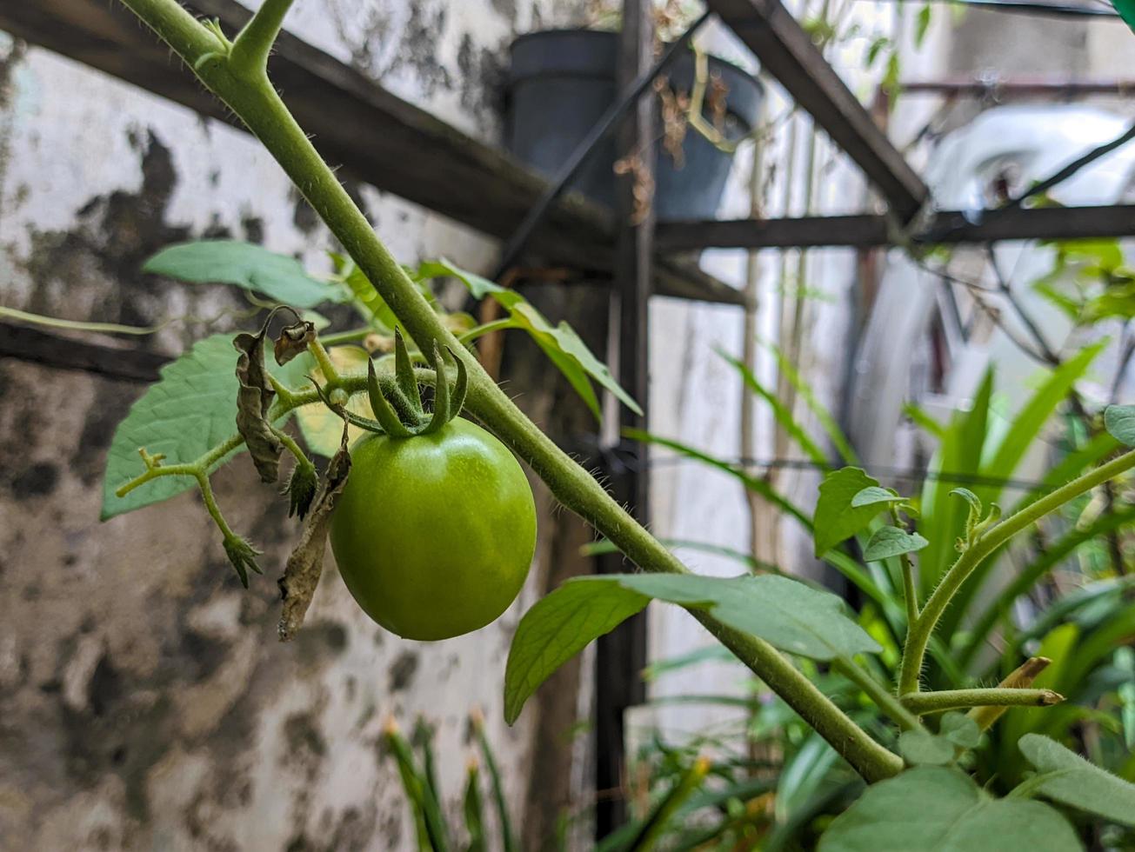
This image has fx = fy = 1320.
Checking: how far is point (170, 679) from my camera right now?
80.8 centimeters
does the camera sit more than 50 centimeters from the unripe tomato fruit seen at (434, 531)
Nope
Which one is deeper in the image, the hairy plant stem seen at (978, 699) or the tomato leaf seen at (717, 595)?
The hairy plant stem
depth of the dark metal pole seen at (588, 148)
91.9 centimeters
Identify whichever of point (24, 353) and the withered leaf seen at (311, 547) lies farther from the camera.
Point (24, 353)
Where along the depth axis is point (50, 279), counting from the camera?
69.5 centimeters
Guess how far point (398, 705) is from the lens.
109.3 centimeters
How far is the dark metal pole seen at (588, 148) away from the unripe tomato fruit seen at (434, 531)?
63.2 centimeters
